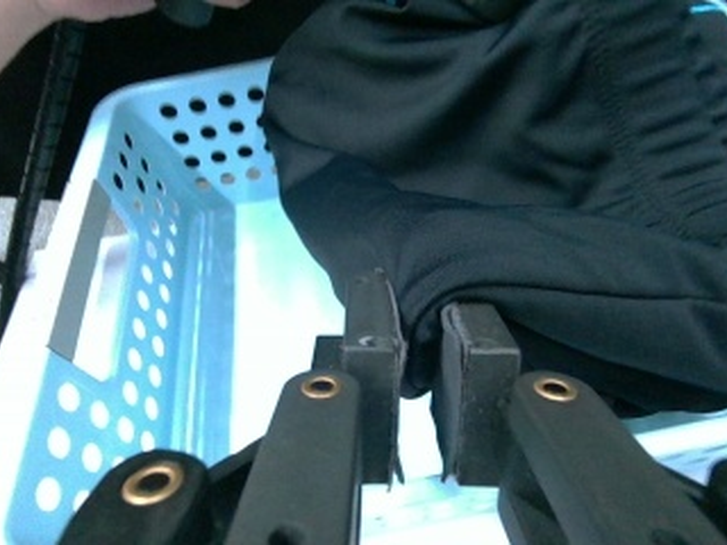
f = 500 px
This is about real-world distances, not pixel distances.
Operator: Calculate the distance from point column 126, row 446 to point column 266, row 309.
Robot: roughly 9.4 centimetres
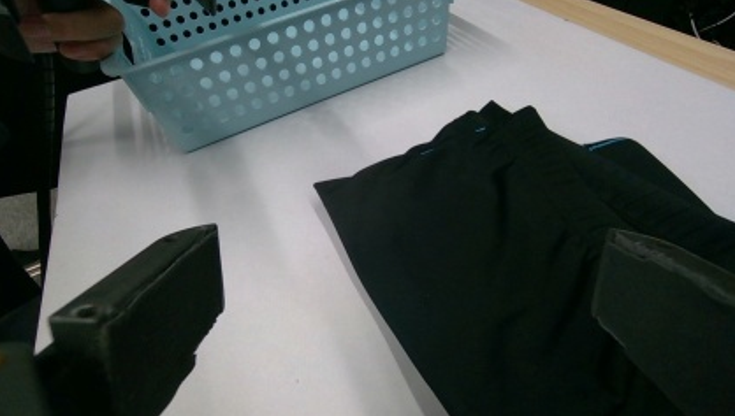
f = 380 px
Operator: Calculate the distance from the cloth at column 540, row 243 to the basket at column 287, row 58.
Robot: roughly 23.4 centimetres
